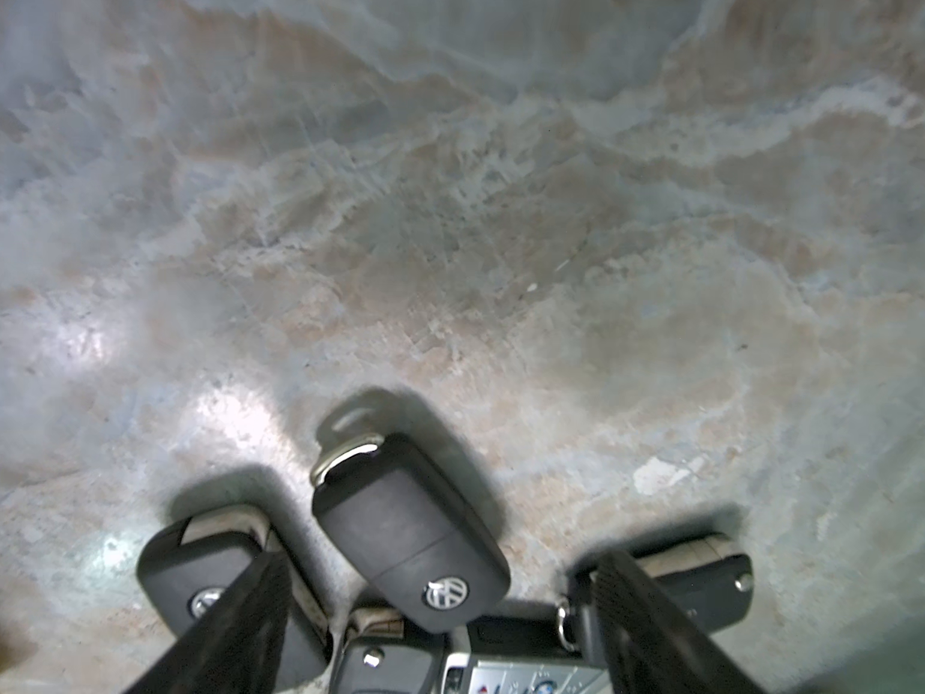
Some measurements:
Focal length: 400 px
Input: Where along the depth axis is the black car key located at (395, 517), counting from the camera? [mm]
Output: 107 mm
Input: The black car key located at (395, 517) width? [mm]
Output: 34 mm
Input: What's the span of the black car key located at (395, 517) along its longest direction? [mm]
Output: 66 mm
